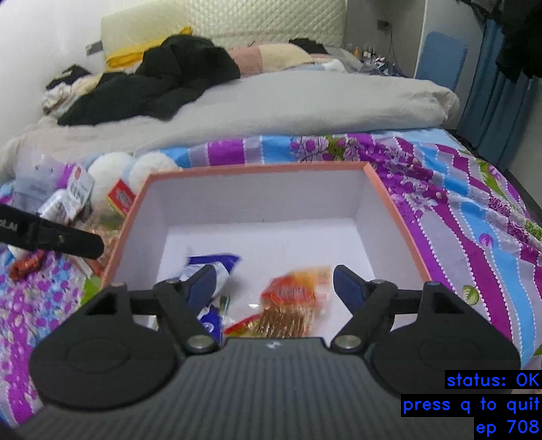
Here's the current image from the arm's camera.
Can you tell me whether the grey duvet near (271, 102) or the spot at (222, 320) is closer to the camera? The spot at (222, 320).
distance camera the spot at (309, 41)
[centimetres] Approximately 123.9 centimeters.
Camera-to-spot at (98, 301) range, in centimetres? Approximately 6.8 centimeters.
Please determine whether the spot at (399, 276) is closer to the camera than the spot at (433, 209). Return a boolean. True
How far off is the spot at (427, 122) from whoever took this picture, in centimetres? Approximately 70.0 centimeters.
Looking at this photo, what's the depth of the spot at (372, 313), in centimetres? Approximately 6.9 centimeters.
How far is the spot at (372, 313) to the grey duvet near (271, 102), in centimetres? Approximately 66.3 centimeters.
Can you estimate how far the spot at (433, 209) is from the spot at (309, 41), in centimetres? Approximately 129.1 centimeters.
